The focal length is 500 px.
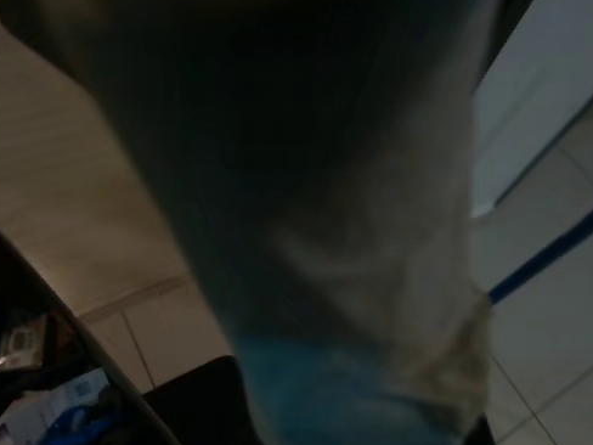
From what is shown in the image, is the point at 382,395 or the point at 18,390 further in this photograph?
the point at 18,390

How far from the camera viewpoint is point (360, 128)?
0.087 metres

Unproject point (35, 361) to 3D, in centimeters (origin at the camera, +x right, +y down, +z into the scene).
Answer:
(-35.4, 18.9, 67.0)

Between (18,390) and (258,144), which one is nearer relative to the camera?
(258,144)

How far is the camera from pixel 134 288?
837mm

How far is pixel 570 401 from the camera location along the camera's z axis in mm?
849

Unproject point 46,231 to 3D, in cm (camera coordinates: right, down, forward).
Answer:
(-43.0, 1.6, 85.9)

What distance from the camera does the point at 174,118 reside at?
0.077 metres

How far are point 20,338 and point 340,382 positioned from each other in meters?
0.753

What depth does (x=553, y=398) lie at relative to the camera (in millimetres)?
849

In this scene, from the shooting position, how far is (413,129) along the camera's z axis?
0.089 metres

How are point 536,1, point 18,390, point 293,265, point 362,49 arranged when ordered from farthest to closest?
point 18,390 > point 536,1 > point 362,49 > point 293,265

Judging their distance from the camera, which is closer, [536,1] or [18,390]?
[536,1]

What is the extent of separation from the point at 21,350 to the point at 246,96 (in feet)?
2.408

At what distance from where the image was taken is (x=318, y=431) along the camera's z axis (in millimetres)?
62

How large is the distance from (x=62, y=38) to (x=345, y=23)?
0.042 meters

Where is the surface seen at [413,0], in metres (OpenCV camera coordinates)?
(0.018, -0.035, 0.076)

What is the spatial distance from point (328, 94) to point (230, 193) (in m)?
0.026

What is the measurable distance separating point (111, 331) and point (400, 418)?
0.802 metres

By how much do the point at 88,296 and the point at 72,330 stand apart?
0.099 meters

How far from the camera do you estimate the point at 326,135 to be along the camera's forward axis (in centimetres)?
8.7

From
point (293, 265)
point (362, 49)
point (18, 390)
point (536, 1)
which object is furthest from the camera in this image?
point (18, 390)

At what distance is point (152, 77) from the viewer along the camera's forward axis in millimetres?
73
